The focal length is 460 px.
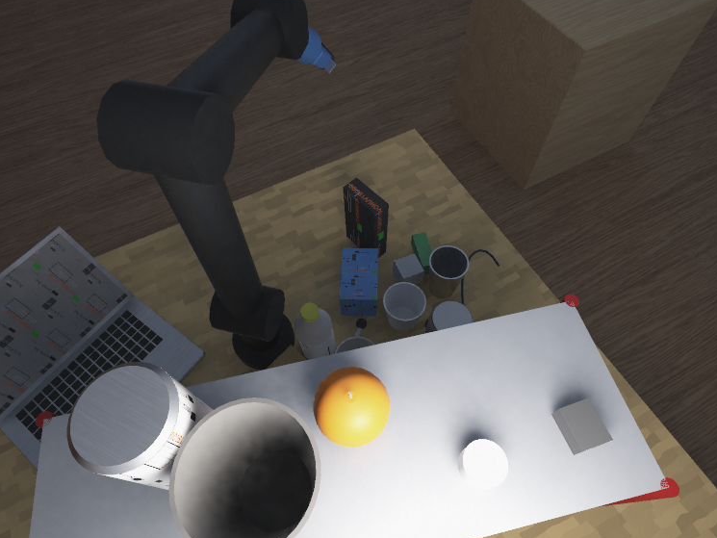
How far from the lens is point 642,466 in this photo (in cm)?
36.5

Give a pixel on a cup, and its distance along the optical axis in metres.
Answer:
[403, 305], 0.949 metres

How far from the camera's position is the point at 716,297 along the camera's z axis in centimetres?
180.2

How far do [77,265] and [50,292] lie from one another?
0.218ft

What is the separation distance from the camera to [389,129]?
90.46 inches

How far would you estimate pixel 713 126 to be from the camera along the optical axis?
7.412ft

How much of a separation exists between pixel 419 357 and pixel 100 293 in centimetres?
76.4

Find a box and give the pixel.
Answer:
(365,217)

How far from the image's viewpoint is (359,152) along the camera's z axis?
117.4cm

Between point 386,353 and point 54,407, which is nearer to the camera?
point 386,353

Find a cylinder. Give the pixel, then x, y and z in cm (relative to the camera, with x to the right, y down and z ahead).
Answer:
[482, 465], at (9.3, 14.6, 34.6)

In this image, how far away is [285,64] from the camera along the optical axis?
2575 millimetres

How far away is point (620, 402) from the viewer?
1.279 ft

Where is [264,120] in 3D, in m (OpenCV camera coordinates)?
(-0.485, -0.764, 2.349)

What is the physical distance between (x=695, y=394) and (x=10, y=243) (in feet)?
9.127

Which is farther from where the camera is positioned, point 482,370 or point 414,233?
point 414,233

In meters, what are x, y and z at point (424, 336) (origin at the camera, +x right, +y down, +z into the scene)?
(0.061, 0.062, 0.422)

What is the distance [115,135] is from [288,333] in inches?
21.05

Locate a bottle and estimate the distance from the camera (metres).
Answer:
[315, 332], 0.775 metres

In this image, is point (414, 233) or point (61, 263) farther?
point (414, 233)

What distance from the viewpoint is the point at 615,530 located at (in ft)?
2.463
